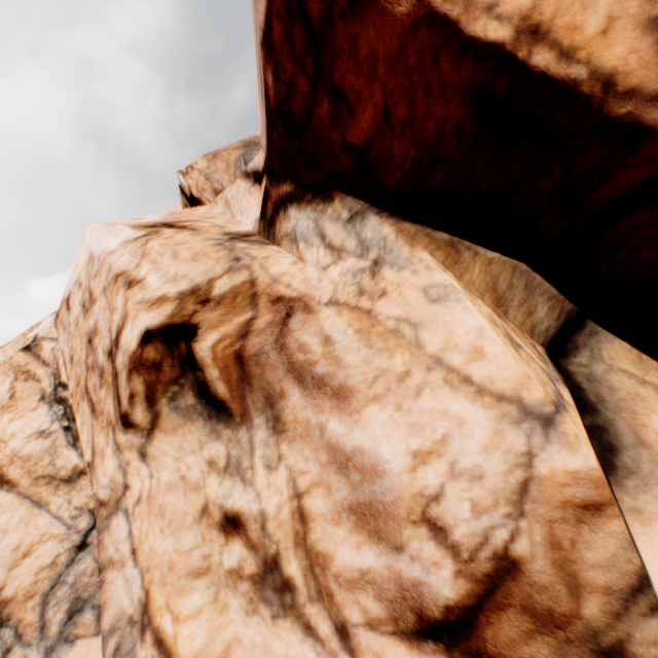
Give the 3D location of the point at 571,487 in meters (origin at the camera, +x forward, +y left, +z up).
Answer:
(2.51, -1.84, -1.21)

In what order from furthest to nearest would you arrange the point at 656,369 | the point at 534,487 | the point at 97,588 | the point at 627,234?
1. the point at 97,588
2. the point at 656,369
3. the point at 627,234
4. the point at 534,487

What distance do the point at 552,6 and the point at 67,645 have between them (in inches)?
643

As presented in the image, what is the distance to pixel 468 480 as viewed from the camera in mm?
2820

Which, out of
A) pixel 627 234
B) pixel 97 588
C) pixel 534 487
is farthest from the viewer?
pixel 97 588

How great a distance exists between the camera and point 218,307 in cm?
409

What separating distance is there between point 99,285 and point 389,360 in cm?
488

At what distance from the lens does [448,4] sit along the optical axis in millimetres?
2939

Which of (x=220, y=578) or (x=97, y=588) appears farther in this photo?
(x=97, y=588)

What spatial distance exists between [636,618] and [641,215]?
145 inches

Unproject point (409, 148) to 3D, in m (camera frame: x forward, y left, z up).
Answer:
(3.91, -0.96, 2.14)

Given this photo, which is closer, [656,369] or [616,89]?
[616,89]

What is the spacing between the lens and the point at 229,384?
12.4ft

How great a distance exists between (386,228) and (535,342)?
2293 millimetres

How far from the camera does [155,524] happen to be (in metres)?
4.42

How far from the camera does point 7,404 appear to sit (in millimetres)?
10531

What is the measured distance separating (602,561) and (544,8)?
178 inches

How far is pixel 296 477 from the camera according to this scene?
357cm

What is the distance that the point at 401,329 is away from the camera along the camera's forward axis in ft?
11.3

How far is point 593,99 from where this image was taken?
3.00m

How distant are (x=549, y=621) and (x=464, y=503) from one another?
3.09ft

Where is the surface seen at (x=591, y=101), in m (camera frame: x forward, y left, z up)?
(3.01, -2.41, 2.09)

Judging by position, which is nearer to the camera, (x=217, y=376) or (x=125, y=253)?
(x=217, y=376)
